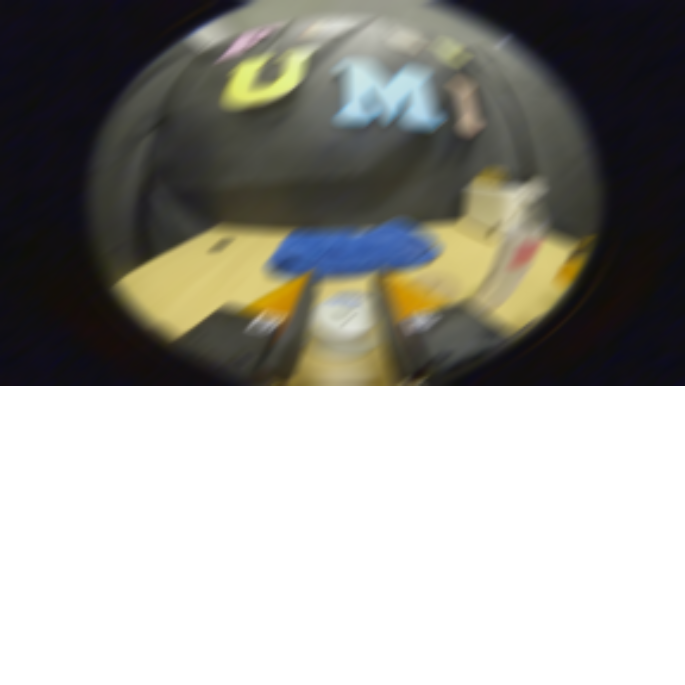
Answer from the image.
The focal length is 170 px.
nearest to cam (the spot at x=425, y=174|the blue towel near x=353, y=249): The blue towel near x=353, y=249
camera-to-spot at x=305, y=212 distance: 54.8 cm
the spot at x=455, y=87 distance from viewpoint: 45.5 cm
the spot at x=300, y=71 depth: 44.5 cm
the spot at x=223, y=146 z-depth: 47.5 cm
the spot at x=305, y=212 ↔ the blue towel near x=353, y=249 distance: 25.5 cm
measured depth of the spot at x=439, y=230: 49.8 cm
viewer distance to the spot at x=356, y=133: 50.2 cm
